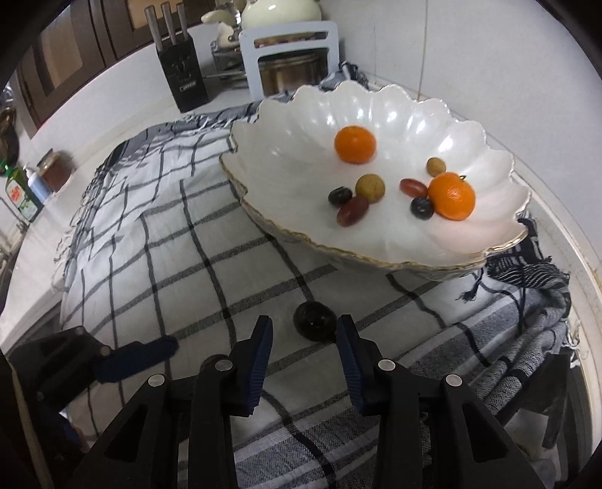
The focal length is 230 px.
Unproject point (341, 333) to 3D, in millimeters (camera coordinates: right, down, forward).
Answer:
(18, 36, 106)

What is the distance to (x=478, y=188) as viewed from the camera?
18.2cm

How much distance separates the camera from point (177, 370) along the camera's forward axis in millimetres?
143

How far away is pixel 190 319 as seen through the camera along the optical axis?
165 mm

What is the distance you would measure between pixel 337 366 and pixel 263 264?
0.321 feet

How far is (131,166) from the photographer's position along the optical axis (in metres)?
0.331

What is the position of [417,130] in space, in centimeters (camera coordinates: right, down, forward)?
(14.3, -16.1, 23.4)

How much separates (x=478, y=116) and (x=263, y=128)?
0.870 feet

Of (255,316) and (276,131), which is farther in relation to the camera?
(276,131)

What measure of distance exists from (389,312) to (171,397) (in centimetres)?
13.9

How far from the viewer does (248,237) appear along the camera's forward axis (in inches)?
7.95

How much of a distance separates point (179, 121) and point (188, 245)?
15.12 inches

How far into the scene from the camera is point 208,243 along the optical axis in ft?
0.668

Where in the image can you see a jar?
[55, 172]

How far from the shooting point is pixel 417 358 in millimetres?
122

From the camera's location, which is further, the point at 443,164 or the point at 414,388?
the point at 443,164

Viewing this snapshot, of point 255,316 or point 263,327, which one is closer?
point 263,327

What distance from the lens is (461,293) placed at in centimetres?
15.4
